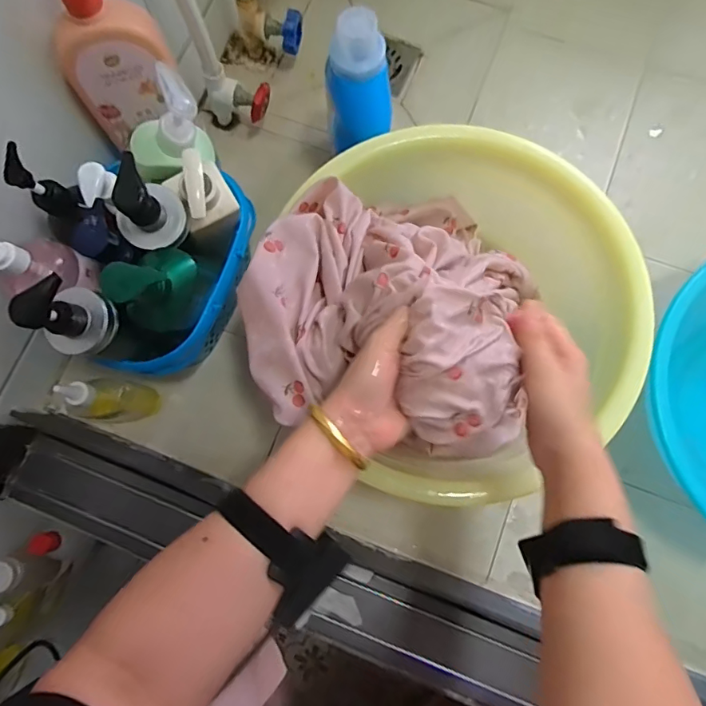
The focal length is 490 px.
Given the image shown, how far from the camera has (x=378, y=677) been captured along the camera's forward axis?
753 mm

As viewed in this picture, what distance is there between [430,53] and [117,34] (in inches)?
18.92

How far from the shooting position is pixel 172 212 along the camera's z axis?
0.465m

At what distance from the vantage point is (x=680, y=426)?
2.049 feet

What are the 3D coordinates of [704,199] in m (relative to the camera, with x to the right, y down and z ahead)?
(0.485, -0.212, 0.671)

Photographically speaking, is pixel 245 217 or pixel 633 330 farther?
pixel 245 217

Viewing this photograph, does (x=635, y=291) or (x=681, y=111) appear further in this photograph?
(x=681, y=111)

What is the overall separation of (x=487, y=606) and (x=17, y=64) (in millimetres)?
736

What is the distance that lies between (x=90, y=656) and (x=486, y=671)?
44.2 centimetres

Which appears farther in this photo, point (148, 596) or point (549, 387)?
point (549, 387)

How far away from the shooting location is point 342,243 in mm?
470

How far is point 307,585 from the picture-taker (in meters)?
0.362

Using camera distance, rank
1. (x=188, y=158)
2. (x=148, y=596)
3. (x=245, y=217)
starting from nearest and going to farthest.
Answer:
(x=148, y=596)
(x=188, y=158)
(x=245, y=217)

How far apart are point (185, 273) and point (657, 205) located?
637mm

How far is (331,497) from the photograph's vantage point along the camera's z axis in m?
0.351

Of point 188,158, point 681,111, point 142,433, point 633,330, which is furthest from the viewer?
point 681,111

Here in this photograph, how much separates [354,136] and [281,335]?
0.886ft

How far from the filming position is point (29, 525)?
674 millimetres

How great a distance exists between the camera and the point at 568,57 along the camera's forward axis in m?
0.738

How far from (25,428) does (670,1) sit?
1.089m

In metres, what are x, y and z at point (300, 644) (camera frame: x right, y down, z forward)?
(-0.080, 0.448, 0.748)

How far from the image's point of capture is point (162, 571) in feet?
1.006

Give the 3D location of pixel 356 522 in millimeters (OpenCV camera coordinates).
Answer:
(4, 209, 600)
